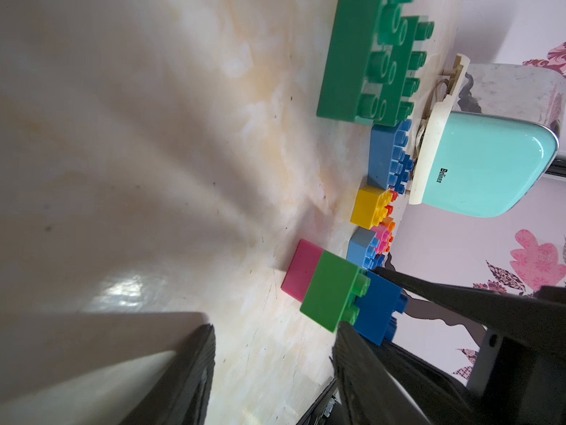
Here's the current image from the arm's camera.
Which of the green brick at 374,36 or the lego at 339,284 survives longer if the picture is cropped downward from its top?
the lego
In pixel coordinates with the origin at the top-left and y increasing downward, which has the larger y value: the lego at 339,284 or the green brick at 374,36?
the lego
